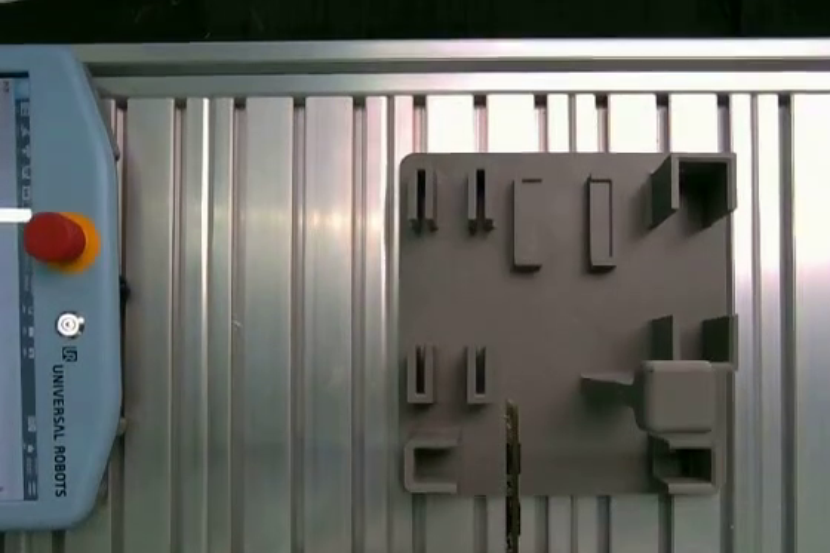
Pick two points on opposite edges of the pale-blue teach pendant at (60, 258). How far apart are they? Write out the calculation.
Real span ≈ 29.0 cm
Edges: (60, 48), (60, 528)
Span in the image = 528 − 48 = 480 px
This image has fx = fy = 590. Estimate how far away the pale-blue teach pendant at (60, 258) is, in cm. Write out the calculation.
Depth = focal length × real span / span in the image = 590 × 29.0 / 480 = 35.6 cm
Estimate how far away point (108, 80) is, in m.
0.382
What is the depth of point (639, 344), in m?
0.370
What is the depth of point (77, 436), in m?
0.348
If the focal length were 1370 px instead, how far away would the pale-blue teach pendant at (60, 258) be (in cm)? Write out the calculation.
Depth = focal length × real span / span in the image = 1370 × 29.0 / 480 = 82.8 cm
